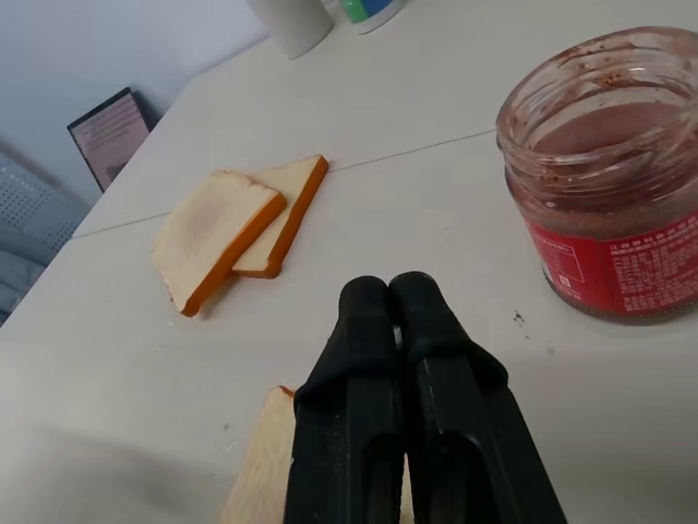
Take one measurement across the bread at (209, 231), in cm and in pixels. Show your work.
True size ≈ 10.4 cm
Opposite edges: (166, 283), (252, 181)
Size in pixels = √((252 - 166)² + (283 - 181)²) = 133 px
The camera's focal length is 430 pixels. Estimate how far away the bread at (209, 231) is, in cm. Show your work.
Distance = focal length · true size / size in pixels = 430 · 10.4 / 133 = 33.6 cm
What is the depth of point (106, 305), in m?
0.432
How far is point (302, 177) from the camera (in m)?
0.329
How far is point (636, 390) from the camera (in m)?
0.141
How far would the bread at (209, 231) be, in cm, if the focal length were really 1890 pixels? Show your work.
Distance = focal length · true size / size in pixels = 1890 · 10.4 / 133 = 147.8 cm
